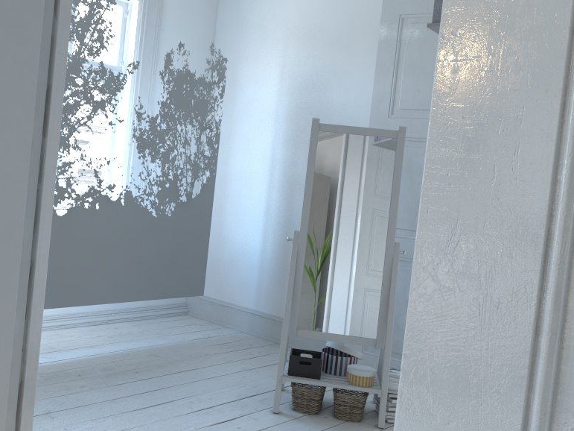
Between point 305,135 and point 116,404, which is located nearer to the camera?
point 116,404

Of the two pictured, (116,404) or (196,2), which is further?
(196,2)

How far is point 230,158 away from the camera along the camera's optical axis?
201 inches

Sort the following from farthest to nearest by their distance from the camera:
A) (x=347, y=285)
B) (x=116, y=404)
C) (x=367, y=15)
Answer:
(x=367, y=15), (x=347, y=285), (x=116, y=404)

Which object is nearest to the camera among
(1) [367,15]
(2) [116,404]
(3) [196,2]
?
(2) [116,404]

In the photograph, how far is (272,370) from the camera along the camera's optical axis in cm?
404

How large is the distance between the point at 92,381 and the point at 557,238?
3.24m

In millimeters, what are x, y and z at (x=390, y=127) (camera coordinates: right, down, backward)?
(628, -533, -4046)

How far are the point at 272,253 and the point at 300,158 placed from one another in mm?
722

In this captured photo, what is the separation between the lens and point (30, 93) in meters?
1.66

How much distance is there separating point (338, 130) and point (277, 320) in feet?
5.87

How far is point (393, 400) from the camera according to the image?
3.33 metres

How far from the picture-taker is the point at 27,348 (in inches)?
68.7

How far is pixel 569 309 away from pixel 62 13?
1533 millimetres

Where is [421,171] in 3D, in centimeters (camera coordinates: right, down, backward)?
(79, -26, -395)

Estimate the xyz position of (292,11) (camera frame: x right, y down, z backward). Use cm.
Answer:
(4, -148, -477)

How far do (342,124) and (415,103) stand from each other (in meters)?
0.64

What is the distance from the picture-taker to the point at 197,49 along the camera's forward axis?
5.14 meters

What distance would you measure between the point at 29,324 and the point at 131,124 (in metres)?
3.14

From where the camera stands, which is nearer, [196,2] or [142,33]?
[142,33]

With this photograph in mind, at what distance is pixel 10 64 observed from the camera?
1.61 meters

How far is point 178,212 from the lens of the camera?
4482mm

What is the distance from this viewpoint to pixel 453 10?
25.1 inches
